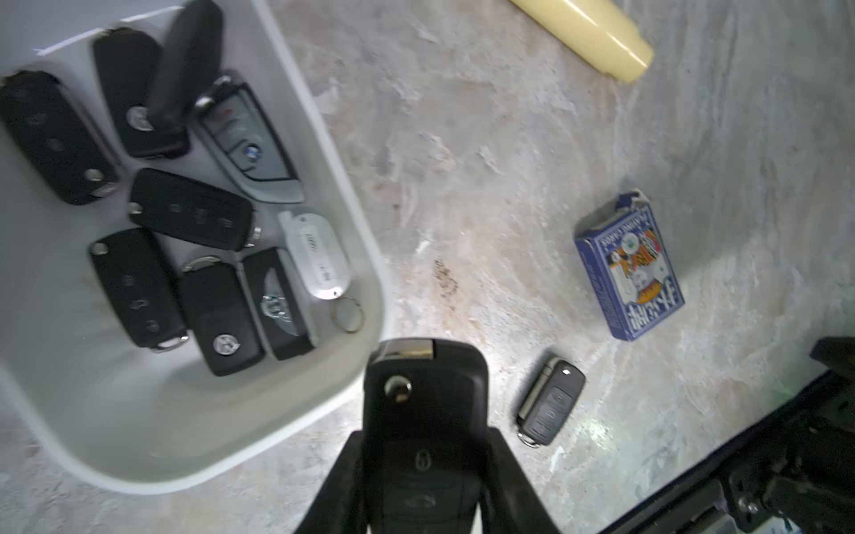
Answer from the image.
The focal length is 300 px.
the black car key at (176,206) depth from viewpoint:
176 mm
the black car key at (176,206) est. width:
34 mm
